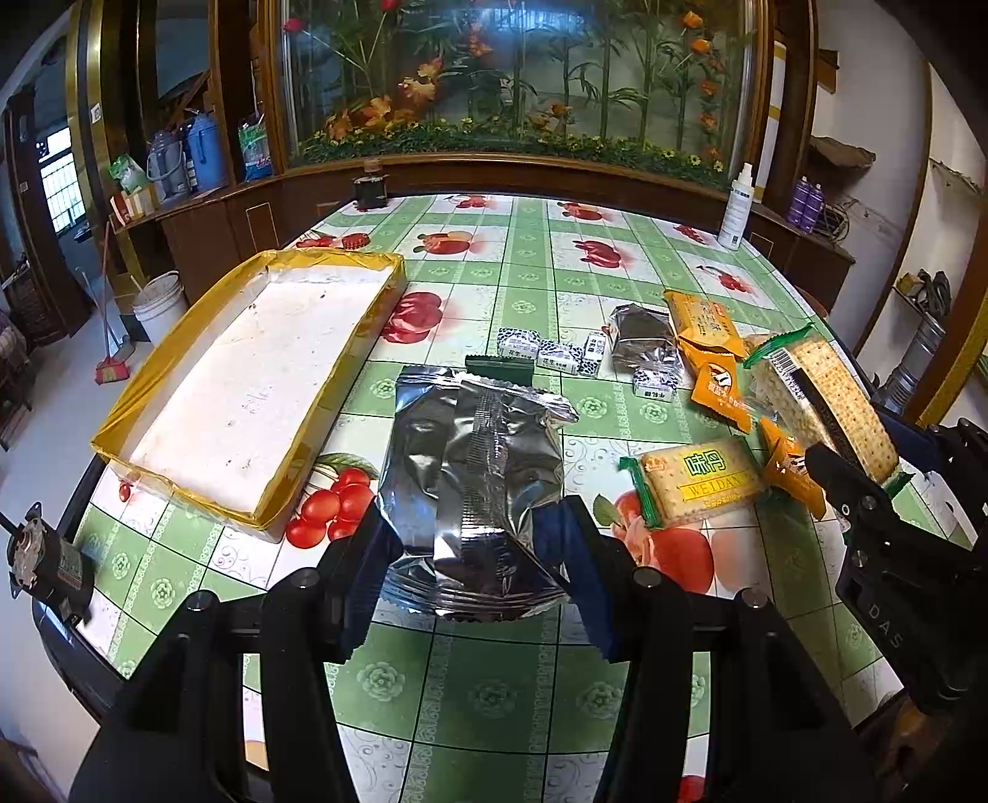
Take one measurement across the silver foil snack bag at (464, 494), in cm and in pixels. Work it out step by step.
True size: about 5.3 cm
Edges: (379, 488), (554, 501)
Size in pixels = sqrt((554 - 379)^2 + (501 - 488)^2) = 175 px
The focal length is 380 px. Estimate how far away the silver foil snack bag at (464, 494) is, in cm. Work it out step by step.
Depth = focal length * true size / size in pixels = 380 * 5.3 / 175 = 11.5 cm
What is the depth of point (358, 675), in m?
0.143
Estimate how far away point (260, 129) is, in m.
1.007
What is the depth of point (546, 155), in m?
1.120
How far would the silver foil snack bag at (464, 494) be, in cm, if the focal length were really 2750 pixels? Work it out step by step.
Depth = focal length * true size / size in pixels = 2750 * 5.3 / 175 = 83.3 cm
